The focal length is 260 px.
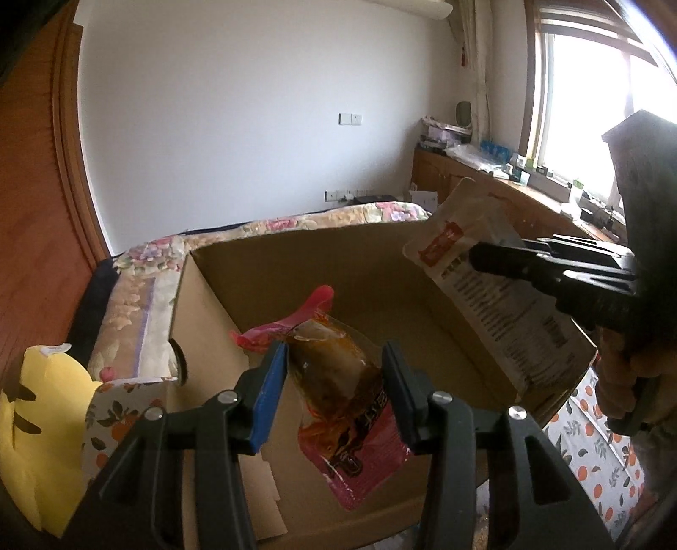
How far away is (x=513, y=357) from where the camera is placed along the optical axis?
14.1 centimetres

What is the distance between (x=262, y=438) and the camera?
0.226ft

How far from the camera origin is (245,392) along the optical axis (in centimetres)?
8.0

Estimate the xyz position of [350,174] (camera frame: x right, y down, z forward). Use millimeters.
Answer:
(100, -806, 1849)

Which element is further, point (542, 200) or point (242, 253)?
point (542, 200)

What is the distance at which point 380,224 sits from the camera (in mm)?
261

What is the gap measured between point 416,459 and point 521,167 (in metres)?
1.83

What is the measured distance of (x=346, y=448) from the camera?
9.7cm

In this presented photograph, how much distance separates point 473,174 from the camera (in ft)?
4.60

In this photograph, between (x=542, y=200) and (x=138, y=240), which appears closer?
(x=542, y=200)

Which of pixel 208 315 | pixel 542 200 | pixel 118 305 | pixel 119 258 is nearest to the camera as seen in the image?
pixel 208 315

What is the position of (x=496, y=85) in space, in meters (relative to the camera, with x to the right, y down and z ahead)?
(1.181, -1.447, 1.230)

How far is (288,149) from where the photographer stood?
1.59 m

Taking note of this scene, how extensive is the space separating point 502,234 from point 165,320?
0.74 metres

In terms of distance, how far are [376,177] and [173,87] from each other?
1649 mm

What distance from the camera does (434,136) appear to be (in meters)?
1.67

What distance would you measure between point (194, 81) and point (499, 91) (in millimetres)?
2085

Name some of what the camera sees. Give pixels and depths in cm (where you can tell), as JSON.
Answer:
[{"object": "pink-and-clear plastic snack pouch", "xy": [338, 393]}, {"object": "open brown cardboard box", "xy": [295, 270], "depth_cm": 25.9}]
